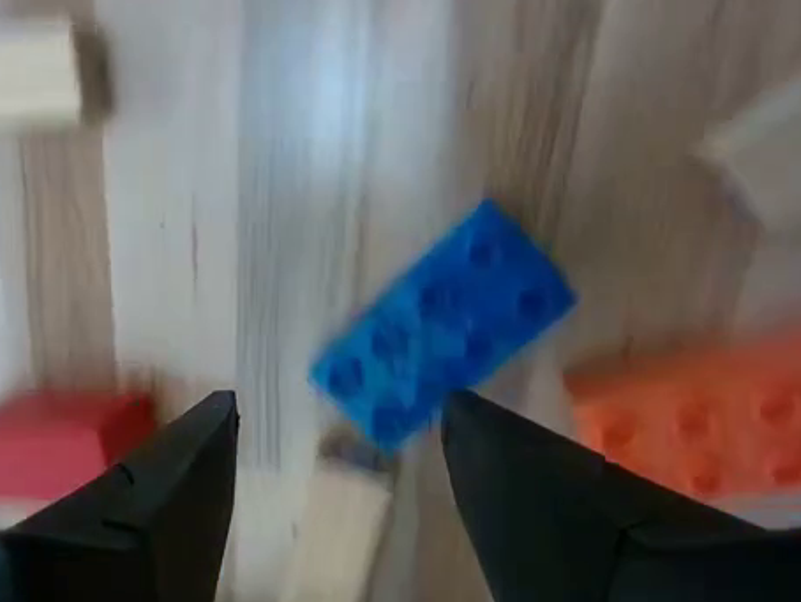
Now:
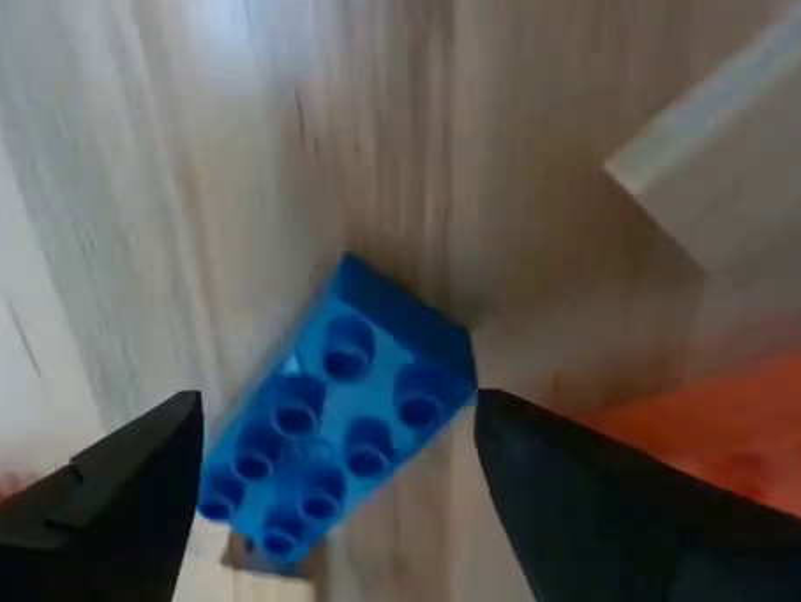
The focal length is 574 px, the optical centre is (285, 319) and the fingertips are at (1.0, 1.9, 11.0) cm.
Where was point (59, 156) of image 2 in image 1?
[278, 94]
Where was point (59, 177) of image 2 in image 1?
[273, 110]
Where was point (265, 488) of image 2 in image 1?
[384, 376]
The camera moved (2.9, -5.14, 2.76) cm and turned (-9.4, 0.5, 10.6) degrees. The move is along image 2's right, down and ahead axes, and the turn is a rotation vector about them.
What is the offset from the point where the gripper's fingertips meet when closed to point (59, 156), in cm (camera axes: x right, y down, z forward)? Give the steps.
Same point in image 1: (278, 94)
Lens distortion: small
Without the rotation = (278, 94) rotated by (9.4, -0.5, -10.6) degrees = (218, -17)
Disparity in y = -17 - 156 = -173 px
Pixels from centre = -17 - 319 = -336 px
Depth = (focal length · move down - pixels from centre · move ahead) / disparity = (574 · (-5.14) - (-336) · 2.76) / (-173) = (-2950.36 - (-927.36)) / (-173) = -2023 / (-173) = 11.7 cm
Right of the camera = (x - centre x) · depth / focal length = (59 - 285) · 11.7 / 574 = -4.6 cm
Down from the camera = (y - centre y) · depth / focal length = (156 - 319) · 11.7 / 574 = -3.3 cm
Offset = (right, down, depth) - fingertips = (-4.6, -3.3, 11.7) - (1.0, 1.9, 11.0) = (-5.6, -5.2, 0.7) cm
Between the fingers? no
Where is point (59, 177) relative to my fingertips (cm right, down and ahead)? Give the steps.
Same point in image 1: (273, 110)
Lens distortion: small
Without the rotation = (273, 110) rotated by (9.4, -0.5, -10.6) degrees = (216, 3)
Disparity in y = 3 - 177 = -174 px
Pixels from centre = 3 - 319 = -316 px
Depth = (focal length · move down - pixels from centre · move ahead) / disparity = (574 · (-5.14) - (-316) · 2.76) / (-174) = (-2950.36 - (-872.16)) / (-174) = -2078.2 / (-174) = 11.9 cm
Right of the camera = (x - centre x) · depth / focal length = (59 - 285) · 11.9 / 574 = -4.7 cm
Down from the camera = (y - centre y) · depth / focal length = (177 - 319) · 11.9 / 574 = -2.9 cm
Offset = (right, down, depth) - fingertips = (-4.7, -2.9, 11.9) - (1.0, 1.9, 11.0) = (-5.7, -4.8, 0.9) cm
Between the fingers? no
